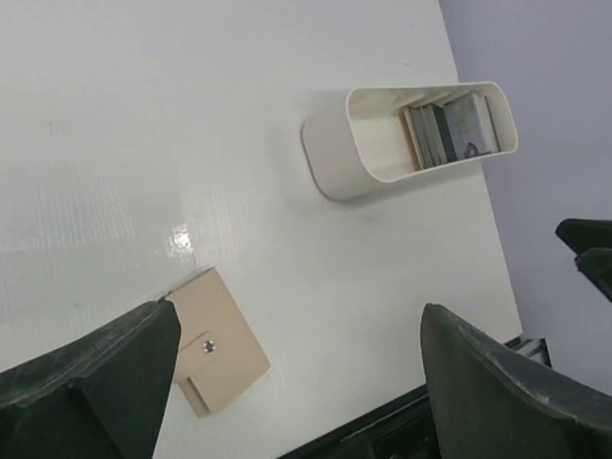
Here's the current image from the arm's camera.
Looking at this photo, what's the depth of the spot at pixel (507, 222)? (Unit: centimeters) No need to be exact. Depth: 83 centimeters.
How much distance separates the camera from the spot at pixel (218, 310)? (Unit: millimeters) Its depth is about 449 millimeters.
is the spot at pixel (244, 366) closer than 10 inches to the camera No
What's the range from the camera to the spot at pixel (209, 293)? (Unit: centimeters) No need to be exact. It's 45 centimeters away.
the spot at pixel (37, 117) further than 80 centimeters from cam No
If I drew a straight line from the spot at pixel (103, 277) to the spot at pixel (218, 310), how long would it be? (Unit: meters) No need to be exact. 0.10 meters or so.
